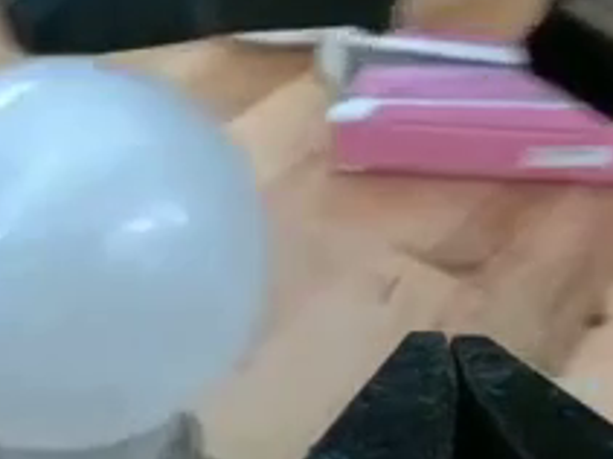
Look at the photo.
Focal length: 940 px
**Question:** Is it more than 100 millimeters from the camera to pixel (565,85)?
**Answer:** Yes.

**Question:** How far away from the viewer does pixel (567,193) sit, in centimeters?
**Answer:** Estimated at 38 centimeters.

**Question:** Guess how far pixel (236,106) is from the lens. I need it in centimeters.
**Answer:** The depth is 41 centimeters.

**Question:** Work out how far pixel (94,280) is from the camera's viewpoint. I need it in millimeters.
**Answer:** Maybe 123 millimeters.

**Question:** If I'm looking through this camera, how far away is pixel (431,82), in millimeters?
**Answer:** 380 millimeters from the camera.

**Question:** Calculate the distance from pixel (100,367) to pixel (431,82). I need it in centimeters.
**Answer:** roughly 28 centimeters

